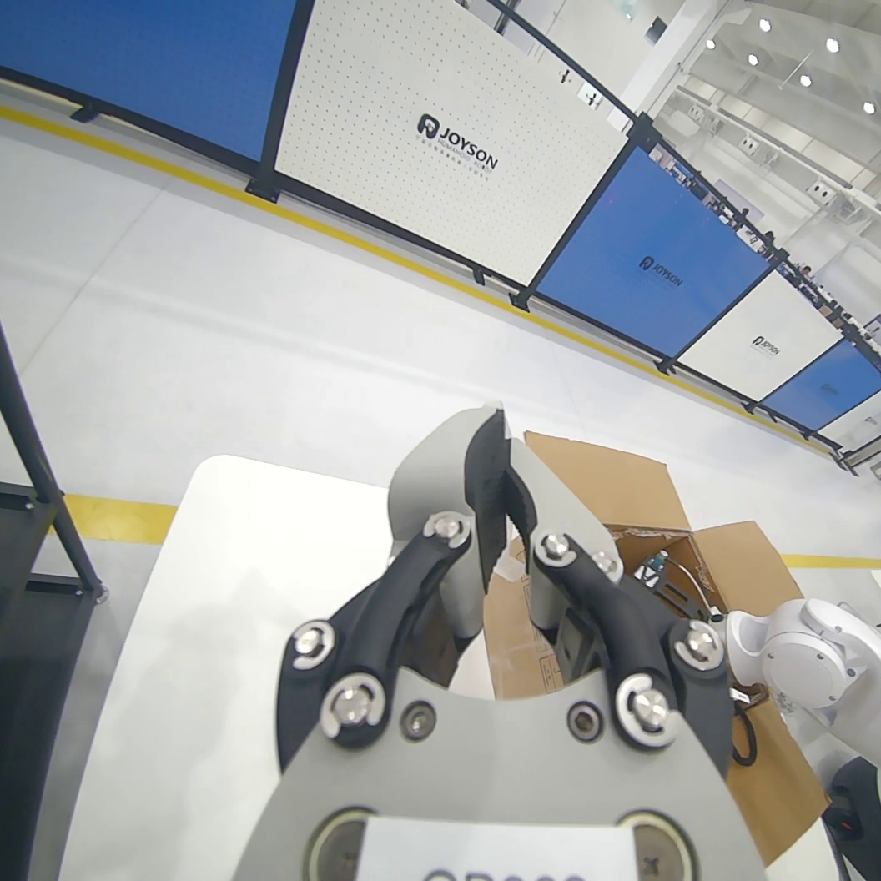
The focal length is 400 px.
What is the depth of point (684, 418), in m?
2.762
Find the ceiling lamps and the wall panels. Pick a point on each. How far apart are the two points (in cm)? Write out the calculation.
Ceiling lamps: at (807, 79), depth ~ 394.7 cm
Wall panels: at (452, 158), depth ~ 185.2 cm
Offset in the image plane ~ 450.2 cm
Depth offset = 394.7 - 185.2 = 209.5 cm
Total distance = sqrt(offset in the image plane**2 + depth offset**2) = sqrt(450.2**2 + 209.5**2) = 496.6 cm
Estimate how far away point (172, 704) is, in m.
0.323
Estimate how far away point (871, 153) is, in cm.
402.4
